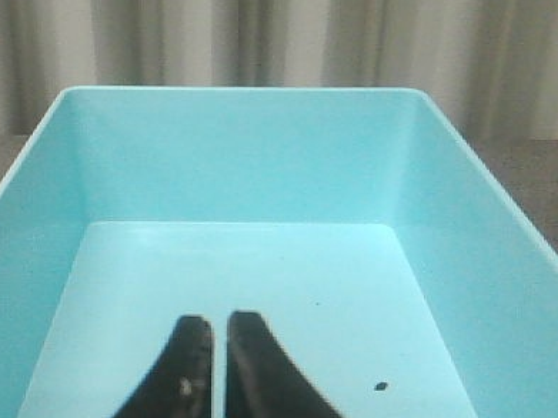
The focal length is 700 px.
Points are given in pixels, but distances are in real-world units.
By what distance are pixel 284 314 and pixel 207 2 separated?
320mm

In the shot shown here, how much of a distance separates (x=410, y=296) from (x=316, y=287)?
5.6 centimetres

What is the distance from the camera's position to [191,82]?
647 millimetres

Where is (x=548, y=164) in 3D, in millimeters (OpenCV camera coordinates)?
(233, -39, 640)

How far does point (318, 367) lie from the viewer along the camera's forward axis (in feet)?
1.211

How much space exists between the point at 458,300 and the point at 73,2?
409 millimetres

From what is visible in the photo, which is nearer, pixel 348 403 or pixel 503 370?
pixel 503 370

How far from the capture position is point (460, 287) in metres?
0.372

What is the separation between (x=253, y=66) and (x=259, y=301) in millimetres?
318

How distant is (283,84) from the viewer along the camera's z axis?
66.3 centimetres

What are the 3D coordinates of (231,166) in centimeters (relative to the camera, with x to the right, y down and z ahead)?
(-3.2, -2.9, 47.7)

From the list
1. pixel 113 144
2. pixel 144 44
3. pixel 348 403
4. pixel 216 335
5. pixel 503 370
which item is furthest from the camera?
pixel 144 44

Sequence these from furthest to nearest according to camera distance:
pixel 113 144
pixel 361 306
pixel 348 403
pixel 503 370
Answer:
1. pixel 113 144
2. pixel 361 306
3. pixel 348 403
4. pixel 503 370

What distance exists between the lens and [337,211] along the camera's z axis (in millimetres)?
499

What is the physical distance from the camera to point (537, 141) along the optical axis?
27.04 inches

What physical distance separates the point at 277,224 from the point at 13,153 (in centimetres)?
25.6

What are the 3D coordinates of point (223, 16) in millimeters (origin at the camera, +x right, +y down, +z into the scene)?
(-49, -171, 619)

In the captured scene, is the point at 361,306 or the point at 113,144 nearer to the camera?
the point at 361,306

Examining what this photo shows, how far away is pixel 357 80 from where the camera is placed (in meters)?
0.693

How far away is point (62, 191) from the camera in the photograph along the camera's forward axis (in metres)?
0.421

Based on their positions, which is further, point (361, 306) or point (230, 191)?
point (230, 191)

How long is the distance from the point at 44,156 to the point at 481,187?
0.765ft

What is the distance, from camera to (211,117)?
0.461 m
